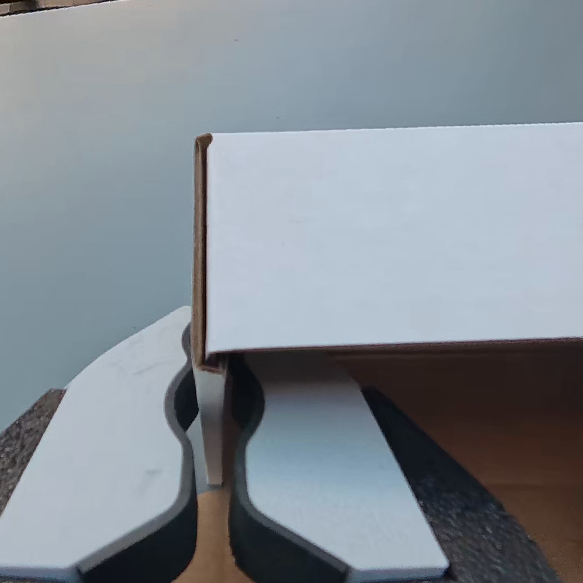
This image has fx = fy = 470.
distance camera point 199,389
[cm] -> around 9.3 cm
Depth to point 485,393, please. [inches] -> around 7.3 in
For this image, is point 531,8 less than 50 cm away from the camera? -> yes
